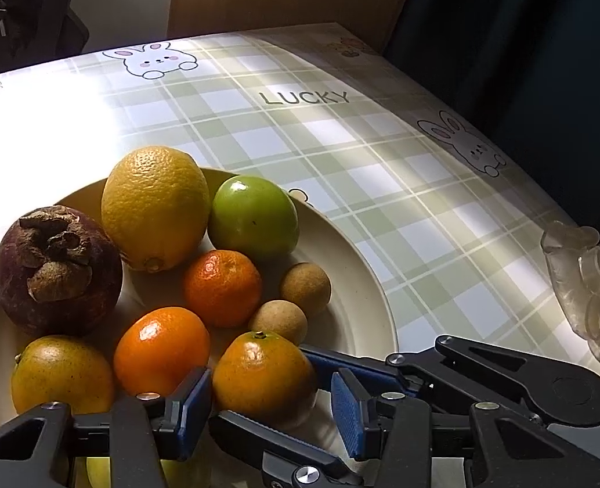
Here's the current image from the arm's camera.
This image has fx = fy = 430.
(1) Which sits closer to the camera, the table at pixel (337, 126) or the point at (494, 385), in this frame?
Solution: the point at (494, 385)
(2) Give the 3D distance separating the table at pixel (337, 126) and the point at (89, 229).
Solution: 9.8 inches
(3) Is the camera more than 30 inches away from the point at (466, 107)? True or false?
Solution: false
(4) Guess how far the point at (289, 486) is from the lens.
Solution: 4.8 inches
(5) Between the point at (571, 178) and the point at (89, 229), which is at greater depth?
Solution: the point at (571, 178)
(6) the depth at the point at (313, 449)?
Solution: 5.0 inches
